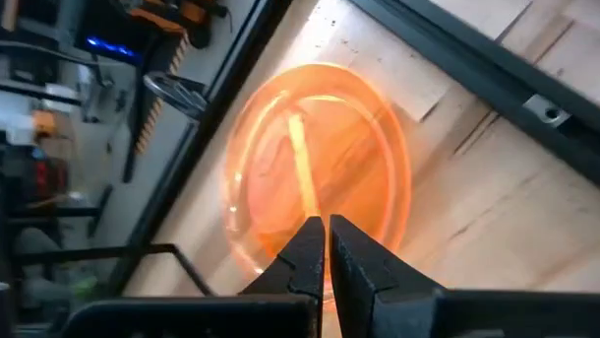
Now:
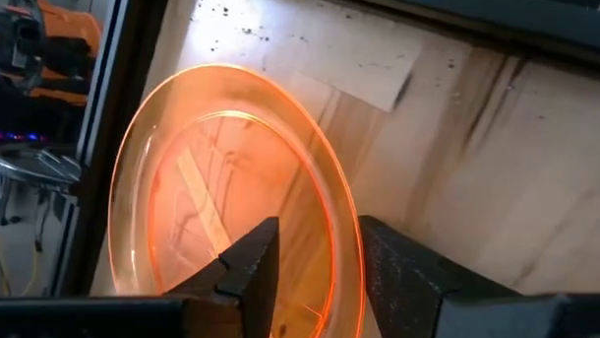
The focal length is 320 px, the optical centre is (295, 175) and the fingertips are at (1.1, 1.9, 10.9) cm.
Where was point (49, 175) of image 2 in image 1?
[183, 102]
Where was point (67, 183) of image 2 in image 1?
[195, 111]
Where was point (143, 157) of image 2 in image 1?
[264, 111]
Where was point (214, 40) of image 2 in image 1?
[320, 40]
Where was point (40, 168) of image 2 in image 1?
[181, 96]
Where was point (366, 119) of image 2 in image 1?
[404, 123]
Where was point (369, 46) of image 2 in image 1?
[418, 79]
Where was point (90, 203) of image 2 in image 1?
[204, 126]
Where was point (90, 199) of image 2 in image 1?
[205, 123]
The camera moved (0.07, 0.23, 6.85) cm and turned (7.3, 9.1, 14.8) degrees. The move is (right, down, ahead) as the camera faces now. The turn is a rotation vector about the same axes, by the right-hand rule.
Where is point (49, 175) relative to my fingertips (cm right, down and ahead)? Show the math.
Same point in image 1: (183, 102)
Lens distortion: small
With the camera's turn undone = (183, 102) rotated by (-7.3, -9.1, -14.8) degrees = (114, 179)
Disparity in x = 114 - 49 = 65 px
Pixels from centre = 114 - 295 = -181 px
Depth = (focal length * move right - pixels from centre * move ahead) / disparity = (320 * 0.07 - (-181) * 6.85) / 65 = (22.4 - (-1239.85)) / 65 = 1262.25 / 65 = 19.4 cm
Right of the camera ~ -15.1 cm
Down from the camera ~ 0.0 cm
Offset = (right, down, depth) - fingertips = (-15.1, 0.0, 19.4) - (1.1, 1.9, 10.9) = (-16.2, -1.9, 8.5) cm
Between the fingers? no
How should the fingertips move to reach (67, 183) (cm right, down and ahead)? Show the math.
Same point in image 1: (195, 111)
Lens distortion: small
With the camera's turn undone = (195, 111) rotated by (-7.3, -9.1, -14.8) degrees = (129, 185)
Disparity in x = 129 - 67 = 62 px
Pixels from centre = 129 - 295 = -166 px
Depth = (focal length * move right - pixels from centre * move ahead) / disparity = (320 * 0.07 - (-166) * 6.85) / 62 = (22.4 - (-1137.1)) / 62 = 1159.5 / 62 = 18.7 cm
Right of the camera ~ -13.5 cm
Down from the camera ~ 0.5 cm
Offset = (right, down, depth) - fingertips = (-13.5, 0.5, 18.7) - (1.1, 1.9, 10.9) = (-14.6, -1.4, 7.8) cm
Between the fingers? no
